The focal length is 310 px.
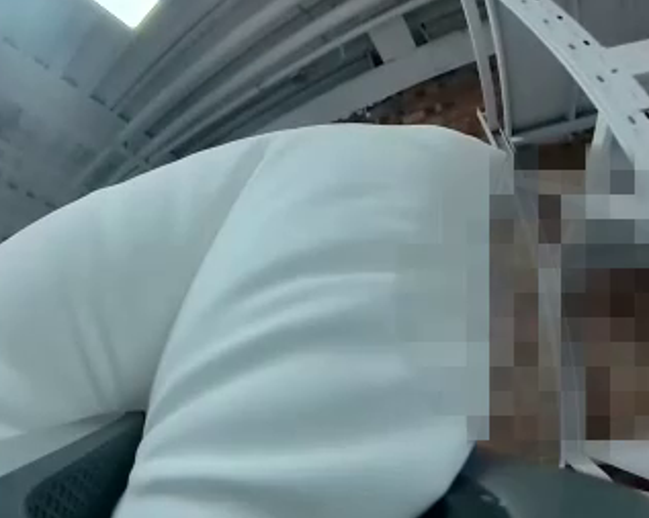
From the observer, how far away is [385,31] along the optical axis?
4.340 ft

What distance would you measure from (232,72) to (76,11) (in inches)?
41.71

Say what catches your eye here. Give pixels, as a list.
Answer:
- cushion [293,449]

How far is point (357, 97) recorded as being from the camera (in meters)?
1.473

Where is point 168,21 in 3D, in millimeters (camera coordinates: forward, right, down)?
(1408, -817, -1428)

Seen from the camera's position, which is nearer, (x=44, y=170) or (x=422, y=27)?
(x=422, y=27)

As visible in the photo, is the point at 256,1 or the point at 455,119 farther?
the point at 256,1

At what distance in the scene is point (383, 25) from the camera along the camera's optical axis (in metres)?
1.294

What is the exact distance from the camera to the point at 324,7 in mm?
1482

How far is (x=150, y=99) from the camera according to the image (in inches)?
73.35

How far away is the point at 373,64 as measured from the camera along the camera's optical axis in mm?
1795

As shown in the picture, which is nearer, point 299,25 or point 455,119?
point 455,119

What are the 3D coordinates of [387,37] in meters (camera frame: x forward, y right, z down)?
(1.353, 0.353, -1.043)

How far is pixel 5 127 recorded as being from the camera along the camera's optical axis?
5.162ft

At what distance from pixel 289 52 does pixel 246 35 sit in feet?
0.706

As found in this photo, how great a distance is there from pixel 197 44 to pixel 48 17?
3.246 ft

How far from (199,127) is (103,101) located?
976 millimetres

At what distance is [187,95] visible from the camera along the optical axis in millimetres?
1899
